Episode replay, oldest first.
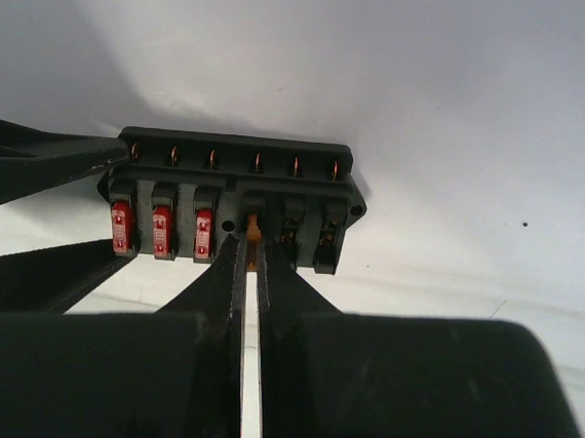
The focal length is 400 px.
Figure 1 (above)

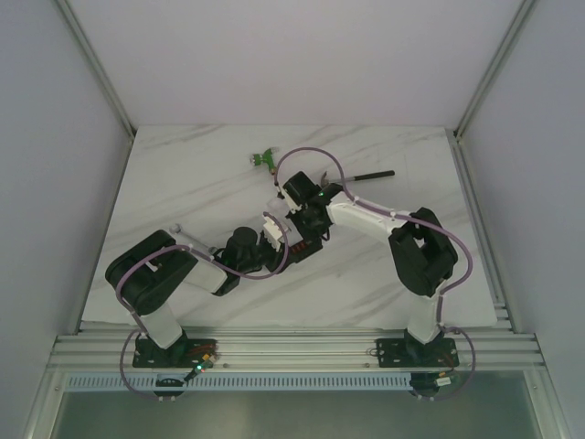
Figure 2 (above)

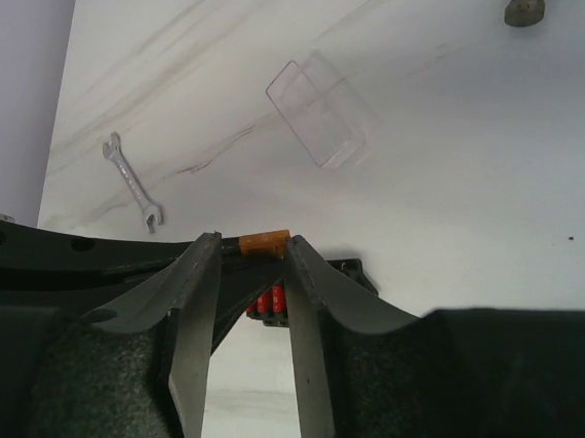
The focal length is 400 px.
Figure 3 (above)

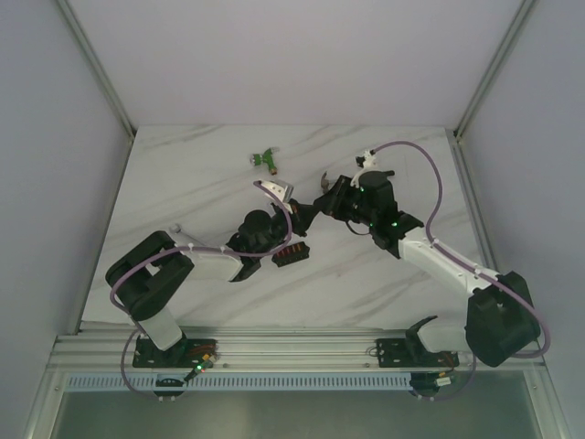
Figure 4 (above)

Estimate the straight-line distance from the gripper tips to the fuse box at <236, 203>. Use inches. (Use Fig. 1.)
0.6 inches

